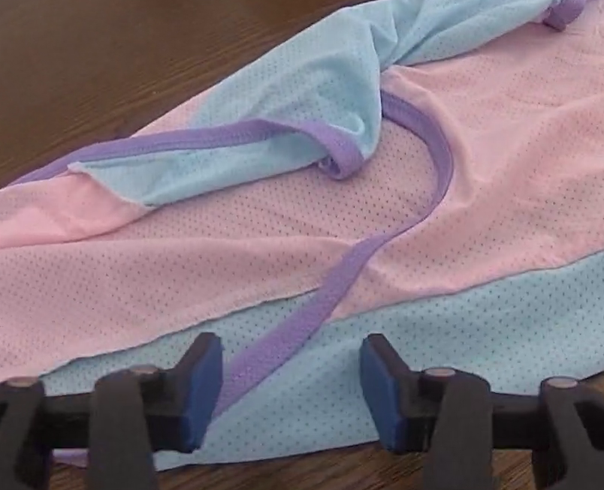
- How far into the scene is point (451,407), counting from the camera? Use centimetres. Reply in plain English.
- Roughly 8.7cm.
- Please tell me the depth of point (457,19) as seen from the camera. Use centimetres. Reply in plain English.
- 25.5cm.
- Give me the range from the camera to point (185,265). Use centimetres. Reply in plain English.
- Around 20.8cm.
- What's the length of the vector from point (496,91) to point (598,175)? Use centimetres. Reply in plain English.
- Just about 6.5cm.
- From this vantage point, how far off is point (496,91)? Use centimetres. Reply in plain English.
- That's 23.8cm.
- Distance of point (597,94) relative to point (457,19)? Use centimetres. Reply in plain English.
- approx 7.9cm
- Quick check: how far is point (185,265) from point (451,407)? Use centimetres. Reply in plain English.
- Close to 13.9cm.
